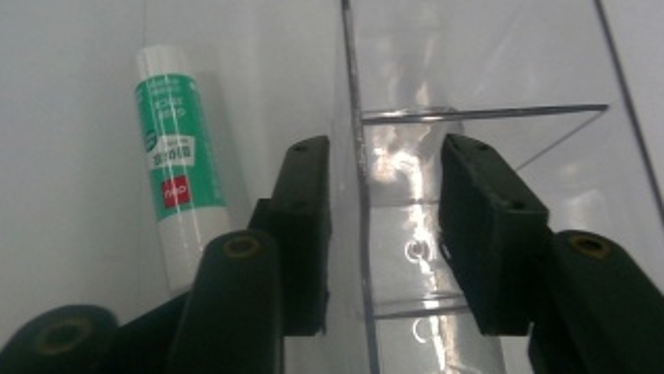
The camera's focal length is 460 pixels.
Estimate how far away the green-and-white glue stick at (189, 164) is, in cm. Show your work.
Real size ≈ 2.4 cm
Edge pixels: (148, 172), (214, 160)
Apparent size = sqrt((214 - 148)^2 + (172 - 160)^2) = 67 px
Distance from the camera = focal length * real size / apparent size = 460 * 2.4 / 67 = 16.5 cm
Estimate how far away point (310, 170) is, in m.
0.091
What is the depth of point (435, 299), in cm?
18.2
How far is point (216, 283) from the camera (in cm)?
6.2
